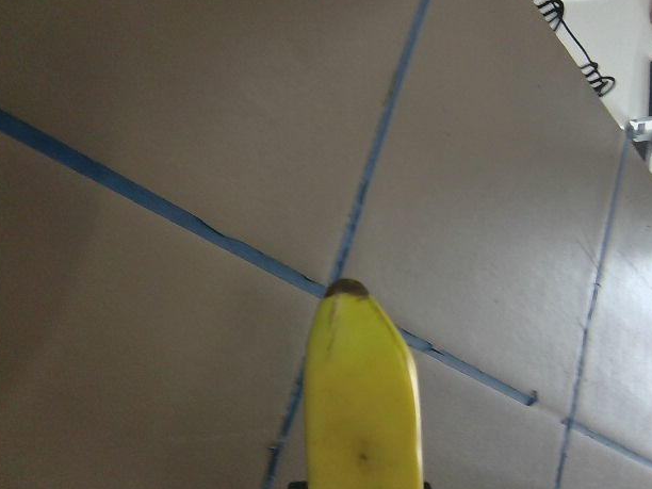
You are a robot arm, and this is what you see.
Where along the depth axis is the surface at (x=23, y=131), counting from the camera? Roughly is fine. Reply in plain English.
The distance between the lens and the surface at (x=23, y=131) is 0.26 m.

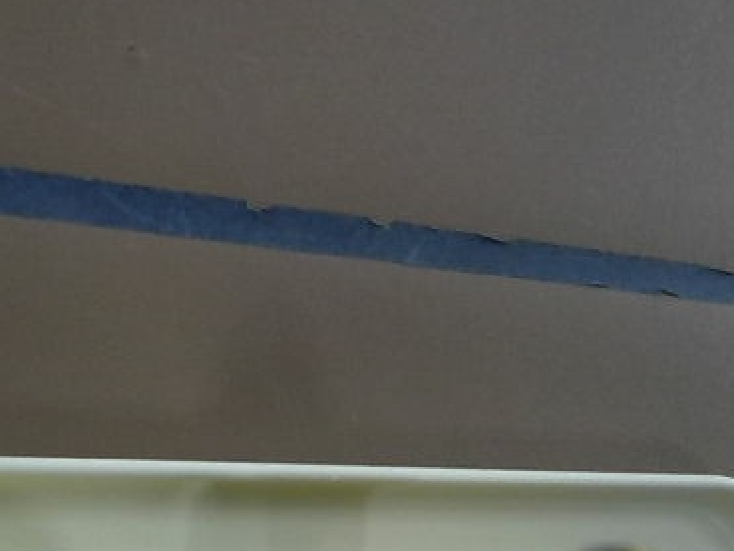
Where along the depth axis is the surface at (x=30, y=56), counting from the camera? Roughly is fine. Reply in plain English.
The distance between the lens and the surface at (x=30, y=56) is 0.19 m.

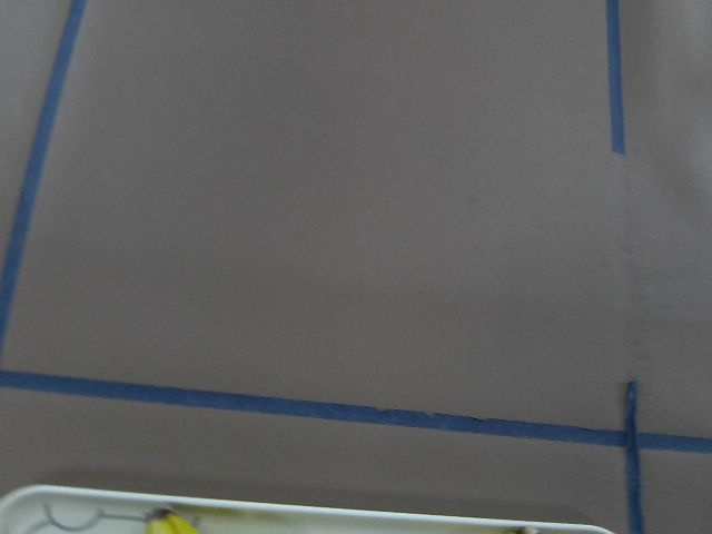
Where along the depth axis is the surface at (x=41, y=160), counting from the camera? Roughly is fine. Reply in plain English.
The distance between the lens and the surface at (x=41, y=160) is 0.34 m.

